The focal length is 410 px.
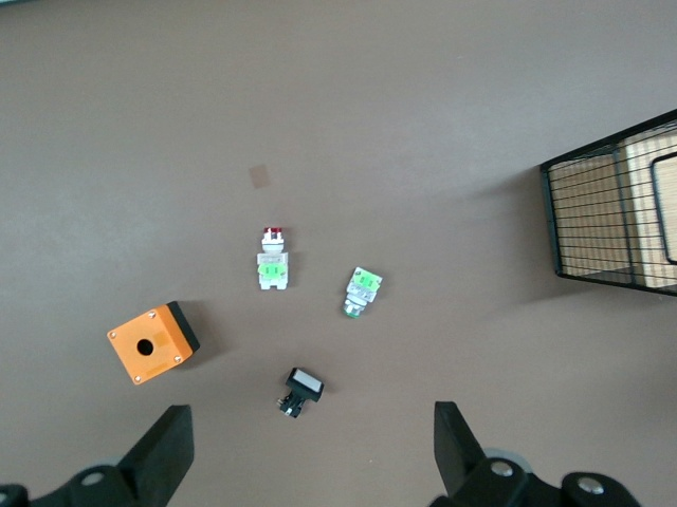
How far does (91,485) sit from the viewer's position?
100 mm

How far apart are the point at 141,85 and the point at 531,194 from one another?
0.551 m

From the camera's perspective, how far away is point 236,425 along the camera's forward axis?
0.588 meters

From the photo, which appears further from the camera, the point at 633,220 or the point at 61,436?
the point at 61,436

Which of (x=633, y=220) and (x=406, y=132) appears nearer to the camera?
(x=633, y=220)

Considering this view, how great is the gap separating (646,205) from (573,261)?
0.518 feet

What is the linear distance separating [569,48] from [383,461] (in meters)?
0.627

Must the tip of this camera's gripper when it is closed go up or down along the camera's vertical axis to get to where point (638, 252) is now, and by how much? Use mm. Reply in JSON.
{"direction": "up", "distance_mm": 67}

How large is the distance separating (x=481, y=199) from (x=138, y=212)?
0.473 m

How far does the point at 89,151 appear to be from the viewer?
55.7 cm

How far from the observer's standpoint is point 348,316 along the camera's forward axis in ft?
1.883

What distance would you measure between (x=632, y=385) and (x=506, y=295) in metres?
0.225

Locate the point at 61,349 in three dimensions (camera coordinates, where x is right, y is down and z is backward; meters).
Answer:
(-0.400, 0.130, -0.580)

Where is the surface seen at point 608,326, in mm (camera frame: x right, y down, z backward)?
(376, 97, -572)

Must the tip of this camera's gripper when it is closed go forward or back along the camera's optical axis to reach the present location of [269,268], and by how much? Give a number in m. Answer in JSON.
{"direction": "forward", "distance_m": 0.379}

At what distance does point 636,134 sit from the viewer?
379mm

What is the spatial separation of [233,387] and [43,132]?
0.437m

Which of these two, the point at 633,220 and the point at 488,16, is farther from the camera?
the point at 488,16

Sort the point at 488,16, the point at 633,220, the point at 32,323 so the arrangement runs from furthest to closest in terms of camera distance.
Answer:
1. the point at 32,323
2. the point at 488,16
3. the point at 633,220

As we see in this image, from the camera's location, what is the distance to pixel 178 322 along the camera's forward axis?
0.550 meters

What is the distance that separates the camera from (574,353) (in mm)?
576

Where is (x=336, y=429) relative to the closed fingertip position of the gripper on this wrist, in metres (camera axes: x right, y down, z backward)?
(0.003, 0.184, -0.423)

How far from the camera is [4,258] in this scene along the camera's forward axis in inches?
22.42

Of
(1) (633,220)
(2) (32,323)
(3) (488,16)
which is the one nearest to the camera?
(1) (633,220)

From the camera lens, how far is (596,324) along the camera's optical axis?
0.572 meters

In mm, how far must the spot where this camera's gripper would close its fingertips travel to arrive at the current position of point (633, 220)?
404

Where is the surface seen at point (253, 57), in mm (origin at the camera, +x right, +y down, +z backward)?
(-118, -269, -545)
